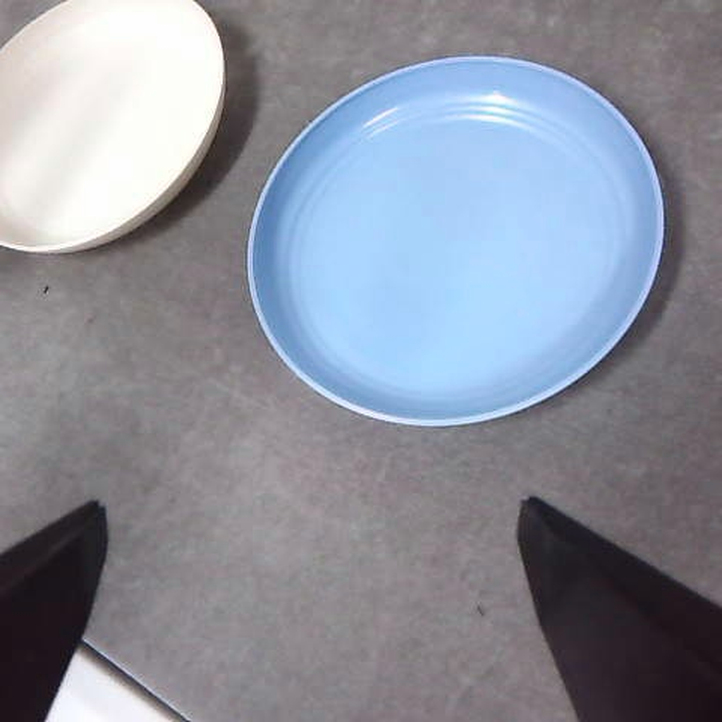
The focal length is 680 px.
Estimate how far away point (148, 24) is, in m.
0.454
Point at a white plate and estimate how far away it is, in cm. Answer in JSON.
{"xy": [87, 121], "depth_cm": 45.8}
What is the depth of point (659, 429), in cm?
29.7
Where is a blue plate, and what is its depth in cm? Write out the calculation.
Pixel: (456, 244)
Edges: (250, 241), (661, 241)
Apparent size = 661 - 250 = 411 px
True size ≈ 19.7 cm
Distance from the camera = focal length × true size / apparent size = 680 × 19.7 / 411 = 32.6 cm
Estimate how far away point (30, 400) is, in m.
0.402
